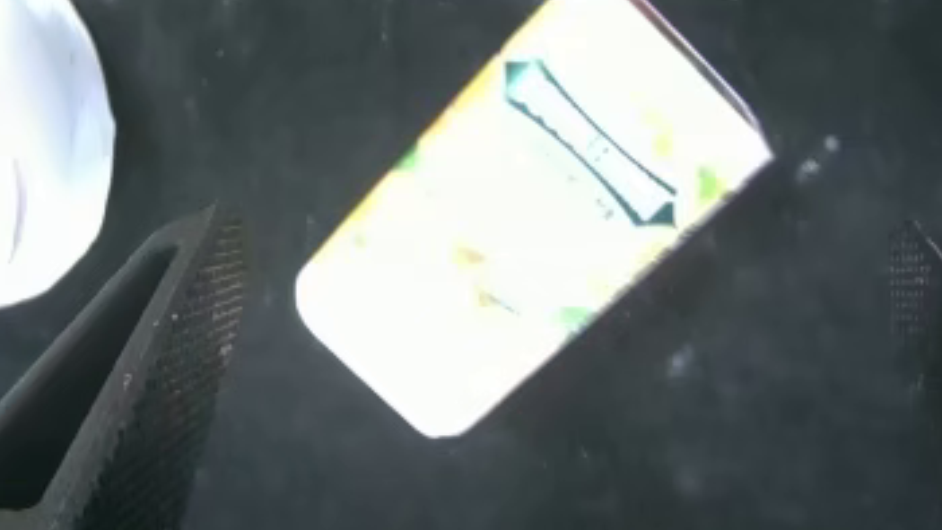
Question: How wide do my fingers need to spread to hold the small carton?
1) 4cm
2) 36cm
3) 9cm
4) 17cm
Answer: 1

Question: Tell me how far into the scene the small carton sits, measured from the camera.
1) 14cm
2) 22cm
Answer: 1

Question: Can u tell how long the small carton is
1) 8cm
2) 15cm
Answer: 1

